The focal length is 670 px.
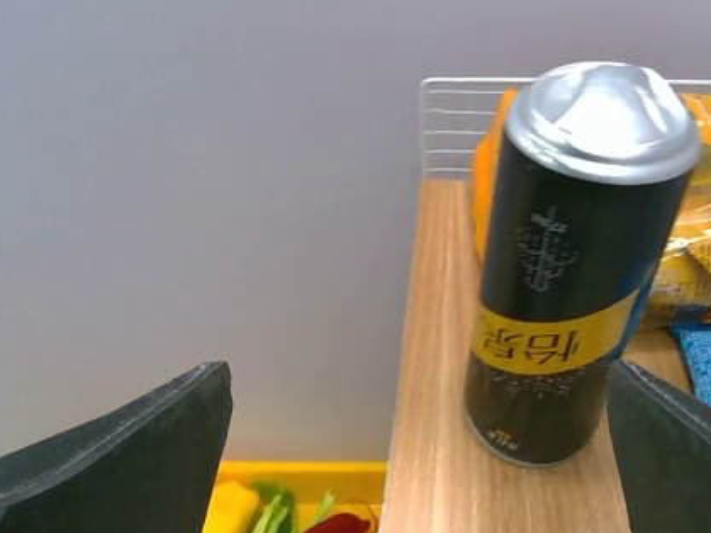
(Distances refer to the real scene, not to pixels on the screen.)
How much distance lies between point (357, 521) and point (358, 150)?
0.384 meters

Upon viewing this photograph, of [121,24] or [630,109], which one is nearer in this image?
[630,109]

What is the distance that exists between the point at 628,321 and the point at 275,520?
532mm

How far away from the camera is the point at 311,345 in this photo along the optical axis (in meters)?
0.597

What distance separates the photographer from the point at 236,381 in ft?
2.095

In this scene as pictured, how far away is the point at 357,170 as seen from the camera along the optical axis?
0.481 meters

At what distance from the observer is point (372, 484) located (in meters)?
0.676

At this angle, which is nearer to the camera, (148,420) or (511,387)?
(148,420)

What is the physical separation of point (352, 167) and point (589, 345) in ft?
0.979

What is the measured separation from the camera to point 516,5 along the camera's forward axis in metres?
0.399

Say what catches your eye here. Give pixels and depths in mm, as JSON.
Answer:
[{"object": "black can", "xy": [574, 260], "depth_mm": 185}]

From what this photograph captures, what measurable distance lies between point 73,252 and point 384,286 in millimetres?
253

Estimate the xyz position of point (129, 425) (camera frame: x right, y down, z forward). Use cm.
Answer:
(-3.5, 2.5, 10.7)

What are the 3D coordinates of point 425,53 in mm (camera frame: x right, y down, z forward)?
(44, -134, 423)

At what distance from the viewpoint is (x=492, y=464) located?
263 mm

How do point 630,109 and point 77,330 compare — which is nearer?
point 630,109

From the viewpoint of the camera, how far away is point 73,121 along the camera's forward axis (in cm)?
48.6

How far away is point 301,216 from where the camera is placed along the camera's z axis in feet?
1.682
